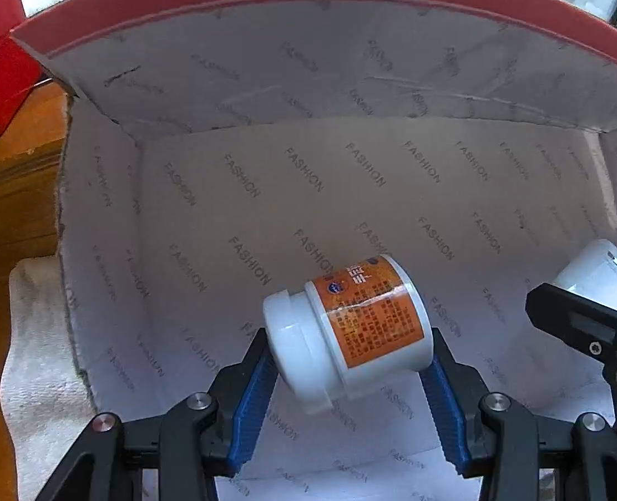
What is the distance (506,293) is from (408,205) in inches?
2.59

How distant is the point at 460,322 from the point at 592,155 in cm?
14.3

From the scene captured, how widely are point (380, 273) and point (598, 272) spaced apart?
3.93 inches

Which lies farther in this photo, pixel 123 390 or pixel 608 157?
pixel 608 157

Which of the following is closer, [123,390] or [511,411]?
[511,411]

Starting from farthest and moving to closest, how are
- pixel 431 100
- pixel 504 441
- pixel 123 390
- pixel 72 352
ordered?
pixel 431 100, pixel 123 390, pixel 72 352, pixel 504 441

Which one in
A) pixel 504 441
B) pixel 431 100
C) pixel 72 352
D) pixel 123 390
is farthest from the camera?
pixel 431 100

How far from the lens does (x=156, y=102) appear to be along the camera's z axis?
0.11 meters

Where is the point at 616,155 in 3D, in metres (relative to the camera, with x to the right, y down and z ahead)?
(0.194, -0.062, 0.145)

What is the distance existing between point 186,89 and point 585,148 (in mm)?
218

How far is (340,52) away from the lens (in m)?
0.09

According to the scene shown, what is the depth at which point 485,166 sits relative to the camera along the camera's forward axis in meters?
0.15

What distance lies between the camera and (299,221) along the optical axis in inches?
5.48

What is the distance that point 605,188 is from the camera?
0.497 ft

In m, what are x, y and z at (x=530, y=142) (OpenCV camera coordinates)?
(0.118, -0.059, 0.148)

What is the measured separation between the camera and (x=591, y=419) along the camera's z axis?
54mm

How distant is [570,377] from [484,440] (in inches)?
5.54

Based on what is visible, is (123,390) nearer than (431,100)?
Yes

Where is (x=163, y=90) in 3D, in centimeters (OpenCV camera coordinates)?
(-5.1, -5.4, 10.0)

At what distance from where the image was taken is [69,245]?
8.6 cm

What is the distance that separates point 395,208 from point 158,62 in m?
0.11

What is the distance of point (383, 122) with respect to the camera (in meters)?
0.14

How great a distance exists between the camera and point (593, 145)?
153 millimetres
